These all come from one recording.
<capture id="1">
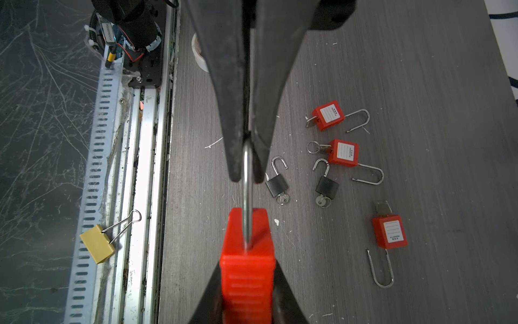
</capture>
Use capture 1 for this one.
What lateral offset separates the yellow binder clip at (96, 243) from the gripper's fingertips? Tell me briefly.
229 millimetres left.

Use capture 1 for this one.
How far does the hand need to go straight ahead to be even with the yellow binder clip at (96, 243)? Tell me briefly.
It's 138 millimetres.

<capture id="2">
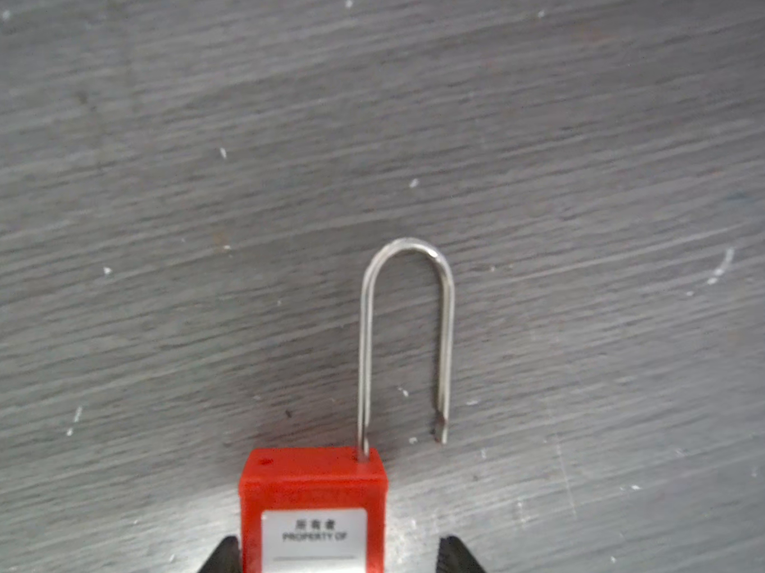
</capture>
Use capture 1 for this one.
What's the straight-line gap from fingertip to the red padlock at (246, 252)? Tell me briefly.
Something like 32 millimetres.

